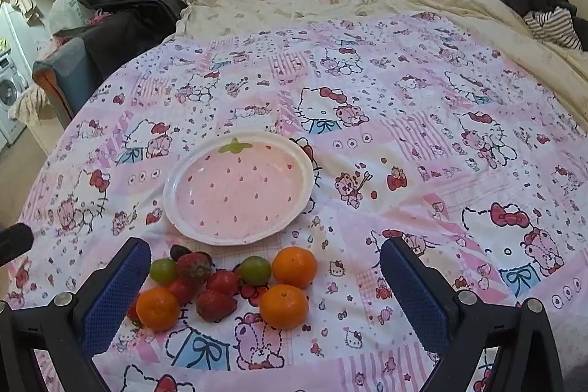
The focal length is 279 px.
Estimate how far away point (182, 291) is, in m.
0.26
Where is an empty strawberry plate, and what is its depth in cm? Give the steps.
Pixel: (239, 188)
Endpoints: (165, 214), (311, 163)
Apparent size = sqrt((311 - 165)^2 + (214 - 163)^2) = 155 px
Physical size: about 20.0 cm
Distance from the camera = focal length * physical size / apparent size = 279 * 20.0 / 155 = 36.0 cm
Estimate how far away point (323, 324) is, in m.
0.21
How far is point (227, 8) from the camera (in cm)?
120.2
